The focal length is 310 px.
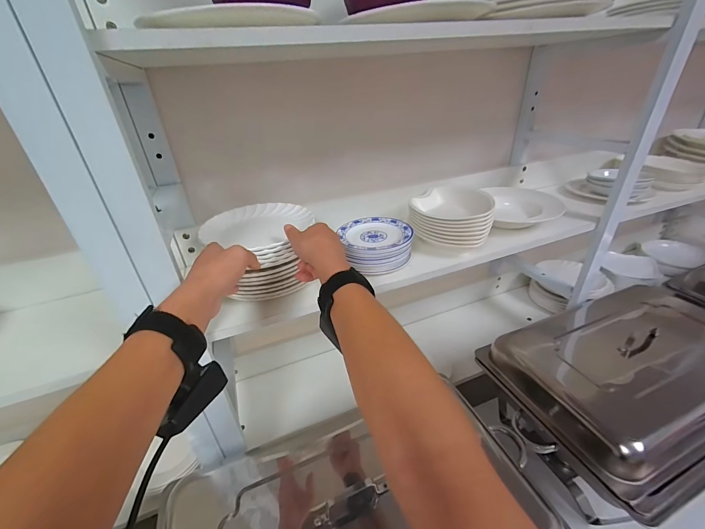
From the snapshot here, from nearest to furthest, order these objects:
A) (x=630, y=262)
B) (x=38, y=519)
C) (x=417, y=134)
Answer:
(x=38, y=519), (x=417, y=134), (x=630, y=262)

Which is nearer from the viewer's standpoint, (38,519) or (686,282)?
(38,519)

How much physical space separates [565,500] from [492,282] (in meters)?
0.63

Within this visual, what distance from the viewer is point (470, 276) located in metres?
1.11

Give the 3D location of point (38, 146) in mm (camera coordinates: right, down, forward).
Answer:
(-292, -109, 287)

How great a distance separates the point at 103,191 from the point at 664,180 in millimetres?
1406

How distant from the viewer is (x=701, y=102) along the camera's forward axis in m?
1.28

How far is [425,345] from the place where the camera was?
113.4 centimetres

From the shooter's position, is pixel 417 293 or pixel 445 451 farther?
pixel 417 293

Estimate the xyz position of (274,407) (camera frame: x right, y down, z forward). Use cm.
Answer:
(-19.6, 35.7, 77.1)

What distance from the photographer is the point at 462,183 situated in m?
0.87

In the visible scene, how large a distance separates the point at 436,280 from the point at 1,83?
1086mm

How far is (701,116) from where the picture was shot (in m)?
1.31

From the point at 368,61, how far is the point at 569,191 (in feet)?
2.26

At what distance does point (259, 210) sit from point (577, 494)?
86.8cm

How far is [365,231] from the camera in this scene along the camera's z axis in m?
0.63

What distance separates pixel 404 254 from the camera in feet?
1.85

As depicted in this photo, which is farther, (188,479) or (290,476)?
(290,476)

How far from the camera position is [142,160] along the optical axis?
0.55 m

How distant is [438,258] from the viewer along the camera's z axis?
59.1 centimetres

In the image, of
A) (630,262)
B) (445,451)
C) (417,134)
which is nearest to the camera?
(445,451)

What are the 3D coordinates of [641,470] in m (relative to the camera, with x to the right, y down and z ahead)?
(0.446, 0.317, 0.475)

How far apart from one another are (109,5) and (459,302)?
1.13 metres
